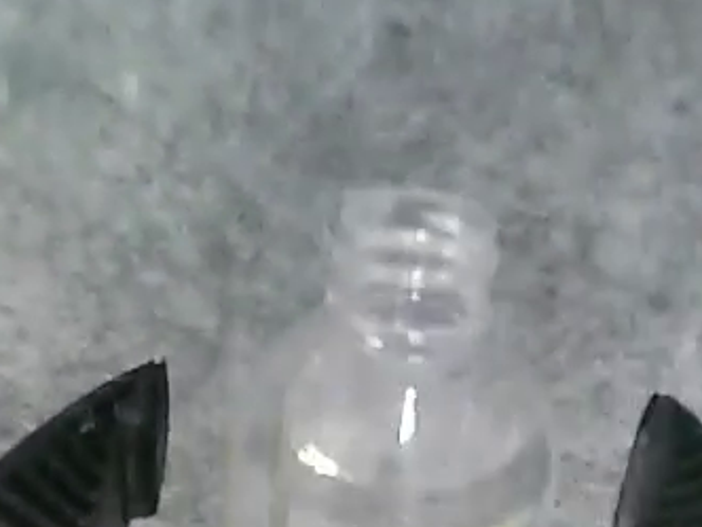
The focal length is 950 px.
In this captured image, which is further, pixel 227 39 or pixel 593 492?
pixel 593 492

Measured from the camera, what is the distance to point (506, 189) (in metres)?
0.134

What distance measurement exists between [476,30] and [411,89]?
11 millimetres

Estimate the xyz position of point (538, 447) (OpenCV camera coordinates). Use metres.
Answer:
(0.029, 0.028, 0.151)

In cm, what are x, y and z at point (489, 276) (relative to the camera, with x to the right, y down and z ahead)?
(2.0, 0.2, 13.9)

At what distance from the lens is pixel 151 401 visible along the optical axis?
122mm

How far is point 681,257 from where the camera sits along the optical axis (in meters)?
0.141

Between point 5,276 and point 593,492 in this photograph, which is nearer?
point 5,276

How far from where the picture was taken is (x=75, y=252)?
5.15 inches

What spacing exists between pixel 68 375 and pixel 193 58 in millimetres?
51

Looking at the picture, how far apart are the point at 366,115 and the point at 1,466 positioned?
64mm

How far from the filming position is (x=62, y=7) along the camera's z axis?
0.118 m

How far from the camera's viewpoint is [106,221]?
129 millimetres

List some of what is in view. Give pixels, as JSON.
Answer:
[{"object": "clear bottle", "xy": [404, 280]}]

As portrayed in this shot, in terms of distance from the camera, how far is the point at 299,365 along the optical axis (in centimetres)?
14.2

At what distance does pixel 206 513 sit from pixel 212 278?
41 millimetres

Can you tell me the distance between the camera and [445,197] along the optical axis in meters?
0.133
